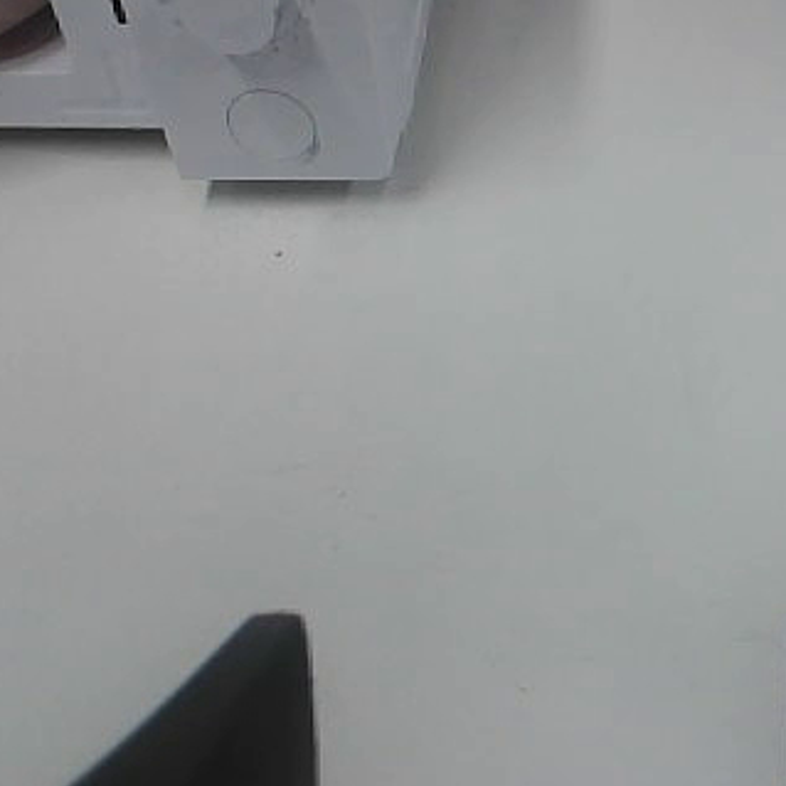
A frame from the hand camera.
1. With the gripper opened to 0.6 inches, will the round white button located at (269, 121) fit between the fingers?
nope
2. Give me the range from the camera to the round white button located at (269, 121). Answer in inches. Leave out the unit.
19.4
